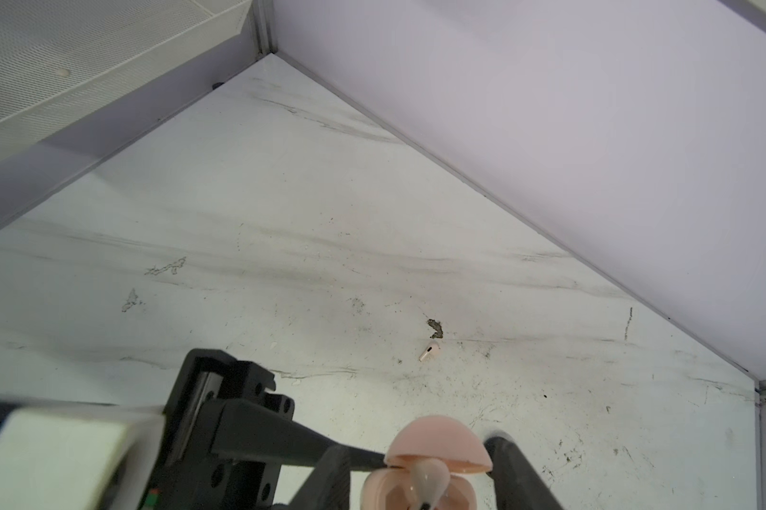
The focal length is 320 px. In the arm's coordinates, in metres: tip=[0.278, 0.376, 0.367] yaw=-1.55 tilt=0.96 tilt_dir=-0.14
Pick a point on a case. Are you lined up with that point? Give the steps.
Case: pixel (379, 504)
Going straight down, the gripper lands at: (401, 461)
Error right in the image ≈ -0.007 m
Error up in the image ≈ -0.013 m
Image right, in the arm's axes = (cos(yaw), sin(yaw)) = (cos(-1.55), sin(-1.55)) = (0.021, -1.000)
Image up, in the arm's axes = (-sin(yaw), cos(yaw)) = (1.000, 0.021)
Move = error right * image right + error up * image up = -0.007 * (0.021, -1.000) + (-0.013) * (1.000, 0.021) = (-0.013, 0.007) m
Target = tip + move = (0.278, 0.376) + (-0.013, 0.007) = (0.265, 0.383) m
Distance to move = sqrt((-0.013)^2 + 0.007^2) = 0.015 m
Lined up (within 0.02 m)? 0.015 < 0.02, so yes
